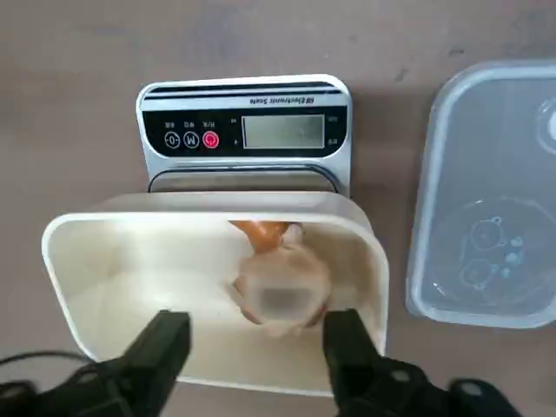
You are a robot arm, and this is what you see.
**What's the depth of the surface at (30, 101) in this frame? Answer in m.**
0.263 metres.

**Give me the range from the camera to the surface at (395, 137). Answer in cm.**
22.8 centimetres.

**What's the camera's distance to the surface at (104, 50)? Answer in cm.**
23.8 centimetres.

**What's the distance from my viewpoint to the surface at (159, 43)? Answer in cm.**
23.0 centimetres.

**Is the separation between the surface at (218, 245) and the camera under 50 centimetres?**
Yes.

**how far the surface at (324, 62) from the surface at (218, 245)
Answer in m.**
0.144 metres.

